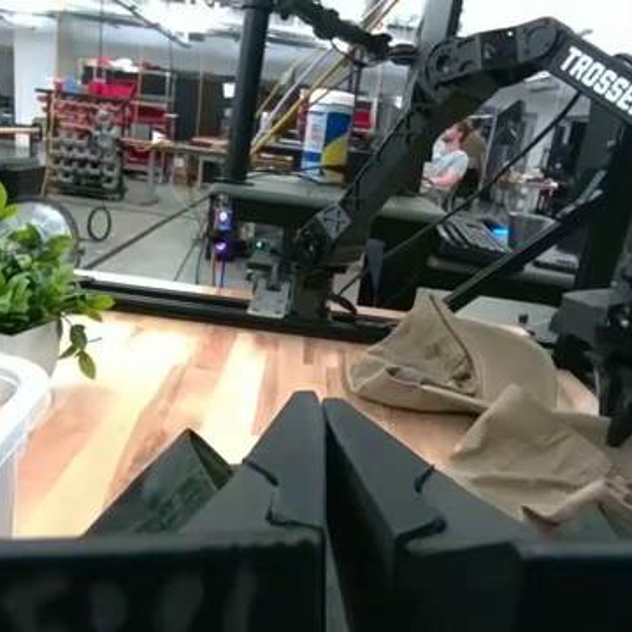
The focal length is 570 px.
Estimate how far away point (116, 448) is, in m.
0.46
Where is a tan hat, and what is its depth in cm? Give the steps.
Location: (448, 360)
Endpoints: (375, 344), (555, 374)
Apparent size = √((555 − 375)² + (374 − 344)²) = 182 px
Real size ≈ 19.9 cm
Distance from the camera = focal length × real size ÷ apparent size = 570 × 19.9 ÷ 182 = 62.3 cm
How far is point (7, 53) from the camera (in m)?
4.00
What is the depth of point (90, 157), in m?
4.12
